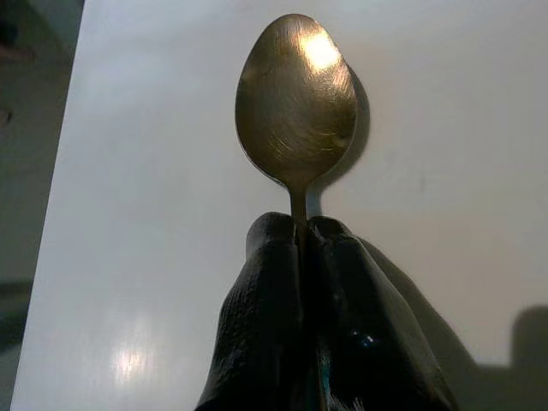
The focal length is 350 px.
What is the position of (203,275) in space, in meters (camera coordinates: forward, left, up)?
(0.107, 0.022, -0.022)

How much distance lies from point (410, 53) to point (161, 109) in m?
0.099

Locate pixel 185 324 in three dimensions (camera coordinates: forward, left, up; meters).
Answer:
(0.103, 0.026, -0.036)

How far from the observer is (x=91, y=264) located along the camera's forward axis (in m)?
0.117

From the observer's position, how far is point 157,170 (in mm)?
128

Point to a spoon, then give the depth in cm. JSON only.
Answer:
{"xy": [297, 95], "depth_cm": 11.8}

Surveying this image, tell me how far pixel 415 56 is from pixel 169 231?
109 mm

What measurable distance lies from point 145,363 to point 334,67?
4.38 inches

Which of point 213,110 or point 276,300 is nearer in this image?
point 276,300

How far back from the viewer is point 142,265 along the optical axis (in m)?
0.114

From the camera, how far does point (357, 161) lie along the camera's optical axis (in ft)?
0.368

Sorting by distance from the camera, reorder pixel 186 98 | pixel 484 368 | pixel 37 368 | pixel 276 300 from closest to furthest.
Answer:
pixel 276 300 < pixel 484 368 < pixel 37 368 < pixel 186 98

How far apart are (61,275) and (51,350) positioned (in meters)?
0.024

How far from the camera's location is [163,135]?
13.4cm

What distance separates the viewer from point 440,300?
0.302ft

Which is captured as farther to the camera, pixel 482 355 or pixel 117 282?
pixel 117 282

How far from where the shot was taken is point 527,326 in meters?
0.087

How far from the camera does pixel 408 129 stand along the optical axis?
0.377 feet
